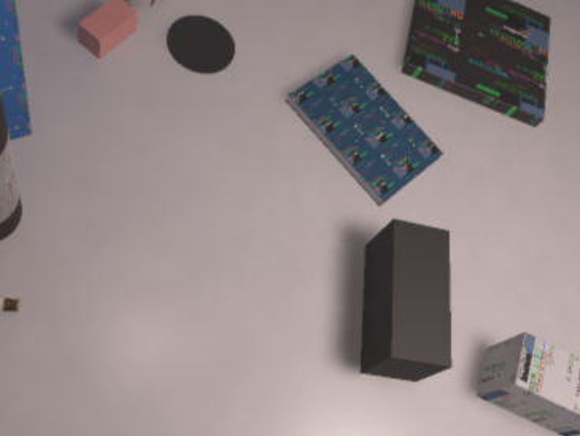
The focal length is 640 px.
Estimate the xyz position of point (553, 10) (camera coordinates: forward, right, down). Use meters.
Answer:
(1.073, 0.428, -0.334)

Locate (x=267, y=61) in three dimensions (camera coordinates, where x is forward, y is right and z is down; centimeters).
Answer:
(85.4, -2.9, -20.2)

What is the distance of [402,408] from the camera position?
70.7 centimetres

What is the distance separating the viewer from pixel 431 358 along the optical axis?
653mm

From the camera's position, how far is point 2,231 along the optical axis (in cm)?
64.1

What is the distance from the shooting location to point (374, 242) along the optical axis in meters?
0.75

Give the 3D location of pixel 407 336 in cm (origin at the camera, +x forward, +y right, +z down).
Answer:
(65.6, 12.1, 12.2)

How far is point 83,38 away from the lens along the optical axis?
769 mm

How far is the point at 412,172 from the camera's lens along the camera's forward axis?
0.83m

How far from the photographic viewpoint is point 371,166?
815 mm

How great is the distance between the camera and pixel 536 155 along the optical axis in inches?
36.57

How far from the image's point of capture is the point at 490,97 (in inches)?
36.15

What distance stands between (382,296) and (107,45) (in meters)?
0.43
